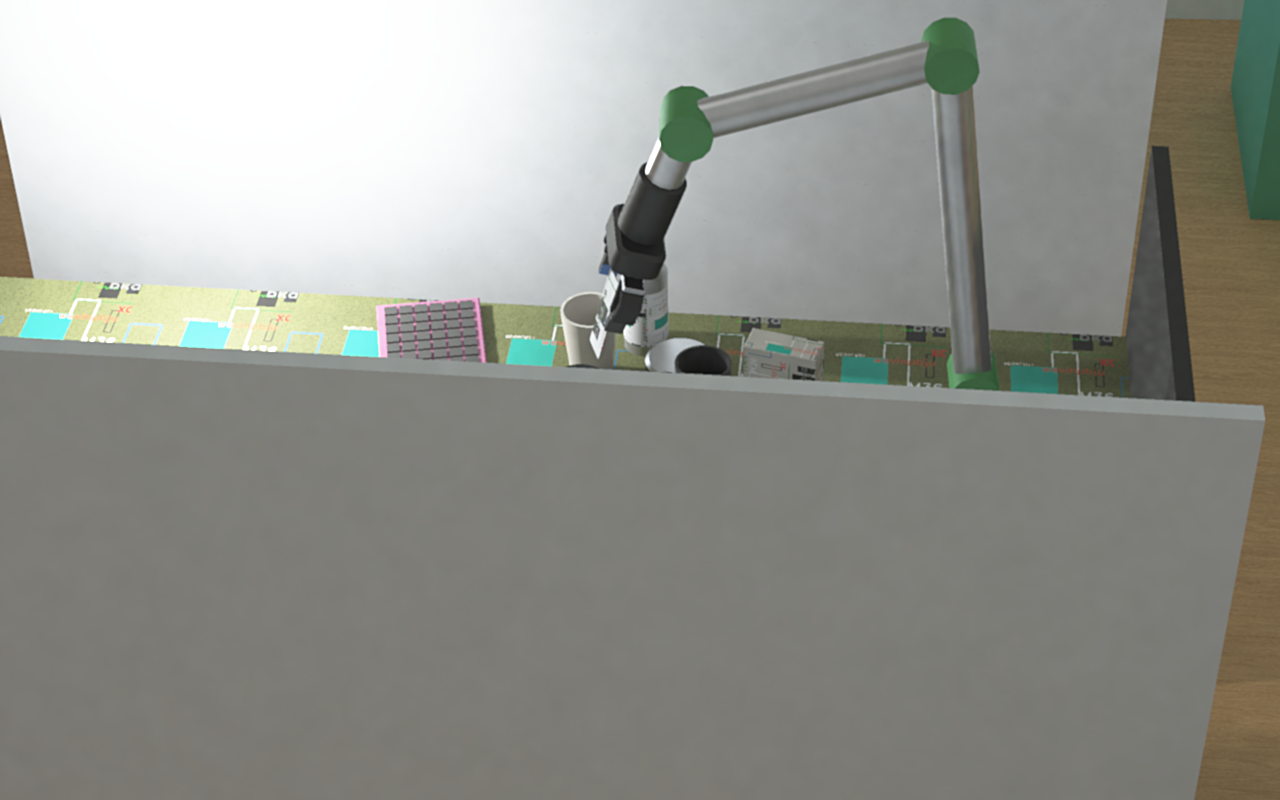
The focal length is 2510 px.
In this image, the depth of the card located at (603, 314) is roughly 269 centimeters.
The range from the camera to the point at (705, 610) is 233 centimeters.
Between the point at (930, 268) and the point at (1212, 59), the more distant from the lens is the point at (1212, 59).
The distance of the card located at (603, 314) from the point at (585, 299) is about 34 centimeters.
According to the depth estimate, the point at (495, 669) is 241 centimeters from the camera.
